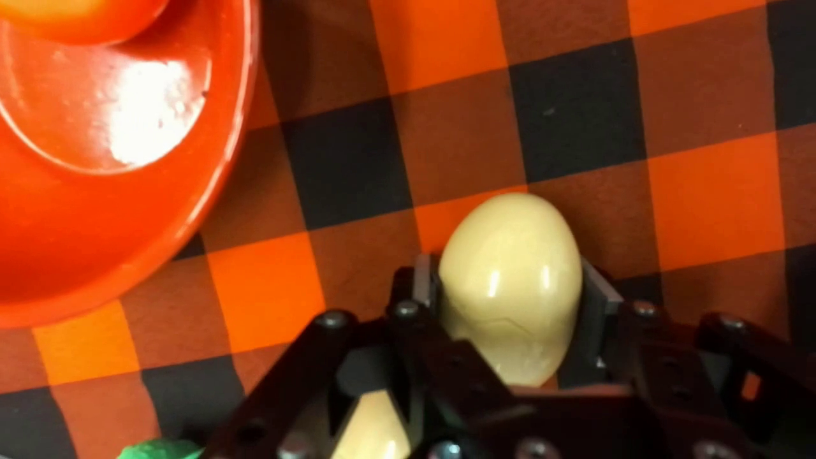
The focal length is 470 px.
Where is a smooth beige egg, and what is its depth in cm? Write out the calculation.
Pixel: (511, 257)
Edges: (444, 289), (581, 289)
Apparent span = 581 - 444 = 137 px
True span ≈ 4.2 cm
Distance = focal length · true span / apparent span = 470 · 4.2 / 137 = 14.4 cm
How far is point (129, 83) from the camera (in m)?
0.164
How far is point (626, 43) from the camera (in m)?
0.149
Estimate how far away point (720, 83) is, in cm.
14.8
